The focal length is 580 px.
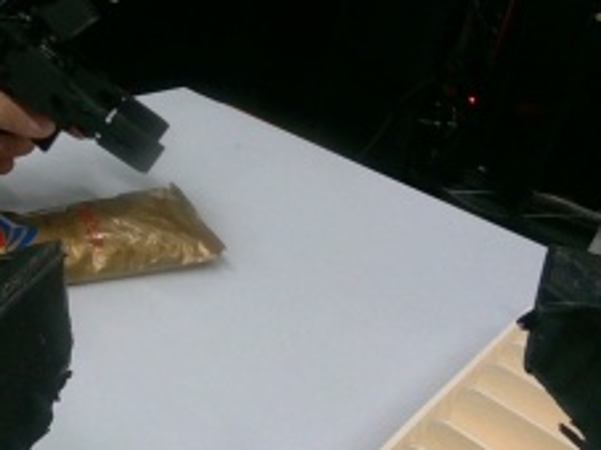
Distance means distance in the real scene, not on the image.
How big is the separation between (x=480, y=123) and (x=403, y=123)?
432mm

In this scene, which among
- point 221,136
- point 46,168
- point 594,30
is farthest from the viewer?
point 594,30

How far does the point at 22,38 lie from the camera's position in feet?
1.136

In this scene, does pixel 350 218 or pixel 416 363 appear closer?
pixel 416 363

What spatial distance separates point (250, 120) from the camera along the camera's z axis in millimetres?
704

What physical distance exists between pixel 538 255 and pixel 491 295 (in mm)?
97

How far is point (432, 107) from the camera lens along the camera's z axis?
190.9cm

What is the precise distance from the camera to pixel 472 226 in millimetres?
548

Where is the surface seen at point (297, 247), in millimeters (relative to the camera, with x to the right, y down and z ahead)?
(-3, 18, 464)

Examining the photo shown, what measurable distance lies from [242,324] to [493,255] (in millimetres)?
246

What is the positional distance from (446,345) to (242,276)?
0.480 feet

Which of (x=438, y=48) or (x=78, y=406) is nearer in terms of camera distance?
(x=78, y=406)

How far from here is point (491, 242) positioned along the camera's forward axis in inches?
20.70

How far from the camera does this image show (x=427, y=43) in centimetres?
185.4

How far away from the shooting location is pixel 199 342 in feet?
1.139

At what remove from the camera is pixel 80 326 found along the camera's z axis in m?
0.339

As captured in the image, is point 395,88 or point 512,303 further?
point 395,88

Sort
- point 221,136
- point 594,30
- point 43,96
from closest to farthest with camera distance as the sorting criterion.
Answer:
point 43,96 < point 221,136 < point 594,30

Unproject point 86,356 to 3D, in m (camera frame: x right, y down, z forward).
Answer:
(-0.124, 0.076, 0.319)

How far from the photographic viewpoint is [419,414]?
25.6 cm

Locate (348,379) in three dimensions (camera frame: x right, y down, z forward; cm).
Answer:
(2.7, 9.2, 34.2)

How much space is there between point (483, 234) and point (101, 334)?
1.153 ft

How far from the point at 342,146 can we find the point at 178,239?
5.204 feet
